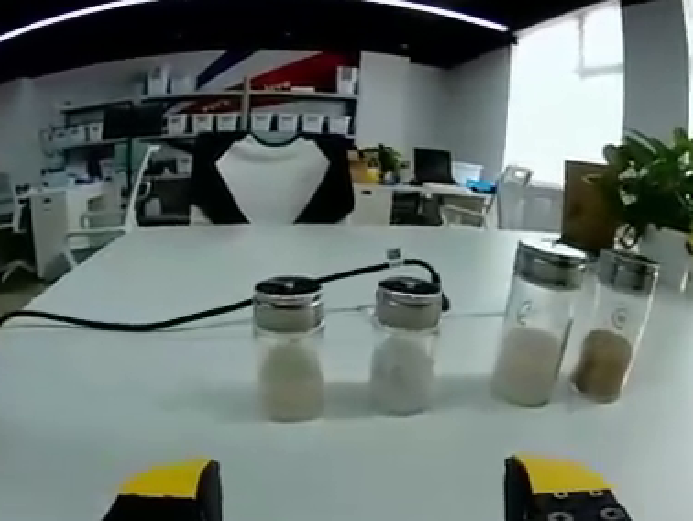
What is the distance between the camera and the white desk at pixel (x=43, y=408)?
Around 209 millimetres.
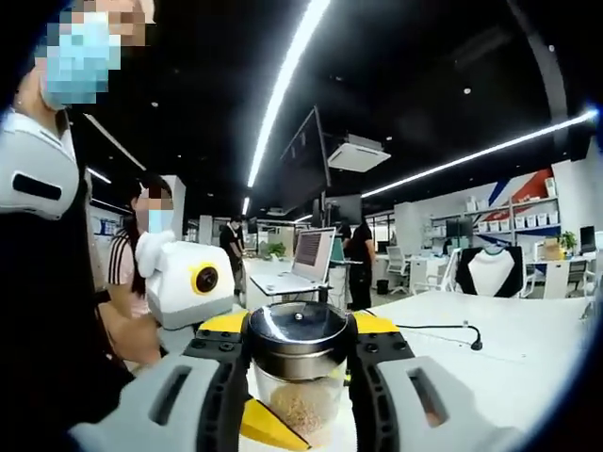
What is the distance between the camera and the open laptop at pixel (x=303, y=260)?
Around 997 millimetres.
